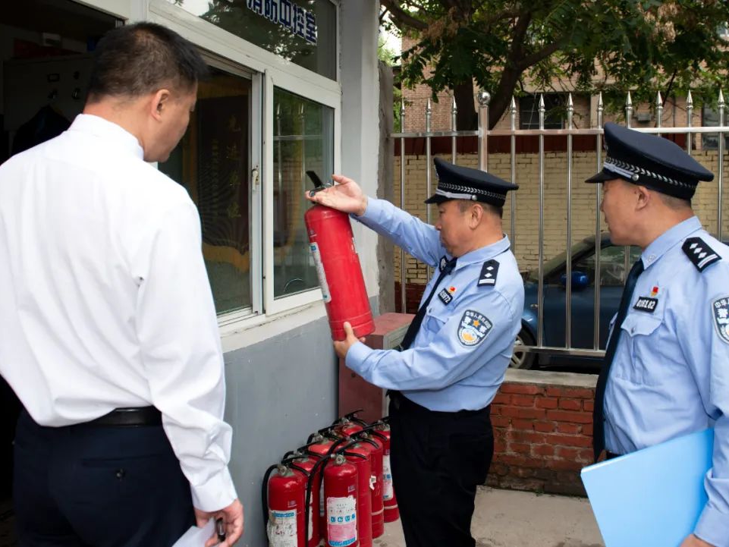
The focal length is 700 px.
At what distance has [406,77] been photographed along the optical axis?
20.2ft

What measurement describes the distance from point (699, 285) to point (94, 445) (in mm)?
1438

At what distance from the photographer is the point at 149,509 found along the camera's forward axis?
1.47m

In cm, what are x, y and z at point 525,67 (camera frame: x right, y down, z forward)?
(155, -199, 669)

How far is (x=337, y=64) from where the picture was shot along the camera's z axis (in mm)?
4307

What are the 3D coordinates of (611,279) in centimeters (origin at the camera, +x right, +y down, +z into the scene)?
(217, 5, 610)

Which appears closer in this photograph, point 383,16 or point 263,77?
point 263,77

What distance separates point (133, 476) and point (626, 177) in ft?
4.73

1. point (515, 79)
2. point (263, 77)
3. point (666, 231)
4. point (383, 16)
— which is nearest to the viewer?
point (666, 231)

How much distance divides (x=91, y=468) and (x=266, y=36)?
2.62 metres

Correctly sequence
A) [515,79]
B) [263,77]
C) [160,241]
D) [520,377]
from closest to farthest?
[160,241] < [263,77] < [520,377] < [515,79]

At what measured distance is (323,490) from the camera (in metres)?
3.34

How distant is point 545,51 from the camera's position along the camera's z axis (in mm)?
6210

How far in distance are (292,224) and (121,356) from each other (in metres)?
2.47

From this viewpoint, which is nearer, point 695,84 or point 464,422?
point 464,422

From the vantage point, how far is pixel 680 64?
6007 mm

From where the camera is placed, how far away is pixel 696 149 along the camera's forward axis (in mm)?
9337

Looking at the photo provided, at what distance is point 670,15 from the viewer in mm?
4040

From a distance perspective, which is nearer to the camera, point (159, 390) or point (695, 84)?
point (159, 390)

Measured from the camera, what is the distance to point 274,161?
142 inches

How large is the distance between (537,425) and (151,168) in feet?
10.8

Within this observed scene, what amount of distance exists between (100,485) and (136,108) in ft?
2.64

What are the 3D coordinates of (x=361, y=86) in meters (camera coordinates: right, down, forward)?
(-0.02, -1.15, 4.29)
